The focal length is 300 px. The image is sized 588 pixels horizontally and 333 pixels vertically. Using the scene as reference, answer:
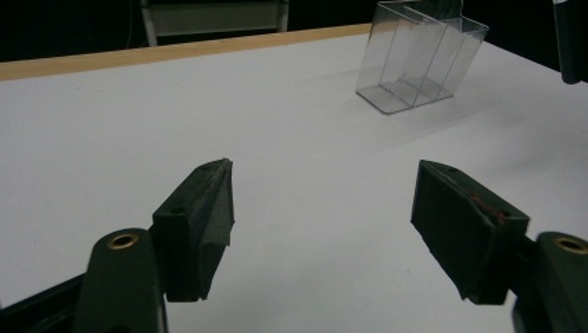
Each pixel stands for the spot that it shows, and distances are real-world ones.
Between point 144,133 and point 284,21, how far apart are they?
1.927m

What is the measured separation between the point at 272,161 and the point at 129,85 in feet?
0.905

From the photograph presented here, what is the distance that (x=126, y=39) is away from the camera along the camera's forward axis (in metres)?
1.720

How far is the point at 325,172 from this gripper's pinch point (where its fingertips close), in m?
0.269

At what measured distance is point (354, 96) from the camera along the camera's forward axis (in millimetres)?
529

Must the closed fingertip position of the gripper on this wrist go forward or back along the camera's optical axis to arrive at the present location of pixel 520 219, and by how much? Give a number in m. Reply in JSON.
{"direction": "back", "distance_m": 0.045}

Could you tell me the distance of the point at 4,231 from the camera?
0.844 ft

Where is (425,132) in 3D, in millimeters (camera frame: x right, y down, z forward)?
(204, -53, 468)

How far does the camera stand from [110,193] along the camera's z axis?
1.005 feet

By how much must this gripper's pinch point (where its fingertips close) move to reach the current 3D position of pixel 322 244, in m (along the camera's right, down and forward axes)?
(0.019, 0.071, 0.189)

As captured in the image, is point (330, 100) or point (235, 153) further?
point (330, 100)

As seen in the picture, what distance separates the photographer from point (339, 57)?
0.647 meters

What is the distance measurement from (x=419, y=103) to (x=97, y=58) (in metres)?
0.570

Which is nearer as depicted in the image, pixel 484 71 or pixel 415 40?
pixel 415 40

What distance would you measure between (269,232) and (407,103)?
344mm

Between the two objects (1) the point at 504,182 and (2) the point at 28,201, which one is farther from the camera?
(1) the point at 504,182

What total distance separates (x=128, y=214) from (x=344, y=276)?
216 millimetres

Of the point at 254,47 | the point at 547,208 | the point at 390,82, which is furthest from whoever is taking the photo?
the point at 254,47

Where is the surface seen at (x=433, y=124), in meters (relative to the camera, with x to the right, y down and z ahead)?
(0.226, -0.069, 0.488)

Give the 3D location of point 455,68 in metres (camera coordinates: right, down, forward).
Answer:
(0.276, -0.168, 0.512)

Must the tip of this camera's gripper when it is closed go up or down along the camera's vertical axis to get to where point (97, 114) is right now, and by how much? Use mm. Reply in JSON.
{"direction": "up", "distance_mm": 78}

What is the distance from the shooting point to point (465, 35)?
47.1 centimetres

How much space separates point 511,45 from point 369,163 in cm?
91.8

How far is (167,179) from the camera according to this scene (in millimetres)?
334

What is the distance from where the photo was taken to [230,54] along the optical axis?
1.997ft

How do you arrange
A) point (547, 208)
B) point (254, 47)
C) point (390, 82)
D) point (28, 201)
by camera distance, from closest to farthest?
point (28, 201)
point (547, 208)
point (390, 82)
point (254, 47)

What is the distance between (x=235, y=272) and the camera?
26.7 centimetres
